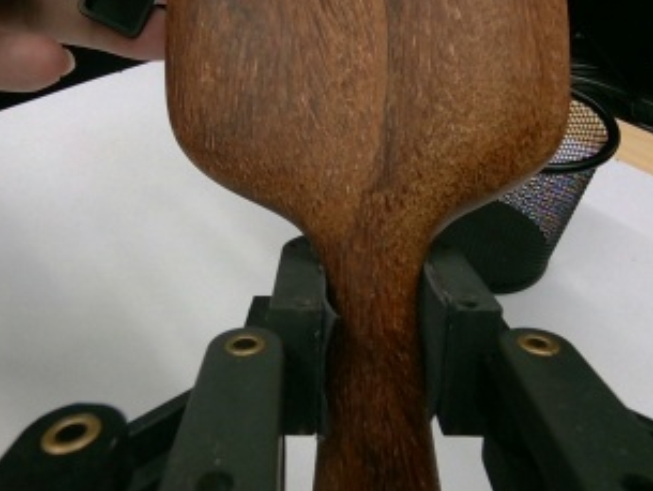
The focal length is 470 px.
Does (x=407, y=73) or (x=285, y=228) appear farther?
(x=285, y=228)

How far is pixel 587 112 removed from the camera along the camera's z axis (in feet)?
0.803

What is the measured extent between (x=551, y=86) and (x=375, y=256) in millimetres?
41

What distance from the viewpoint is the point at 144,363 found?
252 mm

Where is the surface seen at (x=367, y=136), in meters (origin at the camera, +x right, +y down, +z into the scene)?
(0.007, -0.018, 0.079)

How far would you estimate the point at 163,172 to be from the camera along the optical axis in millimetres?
363

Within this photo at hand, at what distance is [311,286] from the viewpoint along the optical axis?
80 mm

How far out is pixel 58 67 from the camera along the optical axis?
13.9cm

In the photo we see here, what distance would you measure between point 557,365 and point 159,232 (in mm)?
294

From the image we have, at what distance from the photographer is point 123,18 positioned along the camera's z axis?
0.133m

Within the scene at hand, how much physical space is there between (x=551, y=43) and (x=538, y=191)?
15.9cm

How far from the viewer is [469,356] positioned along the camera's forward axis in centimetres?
7.4

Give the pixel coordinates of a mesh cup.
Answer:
(544, 217)

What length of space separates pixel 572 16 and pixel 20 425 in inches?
85.16

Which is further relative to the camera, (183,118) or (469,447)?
(469,447)

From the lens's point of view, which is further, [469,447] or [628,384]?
[628,384]

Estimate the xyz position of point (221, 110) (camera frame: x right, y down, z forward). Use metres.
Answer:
(-0.018, -0.023, 0.078)

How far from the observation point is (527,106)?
0.250 feet
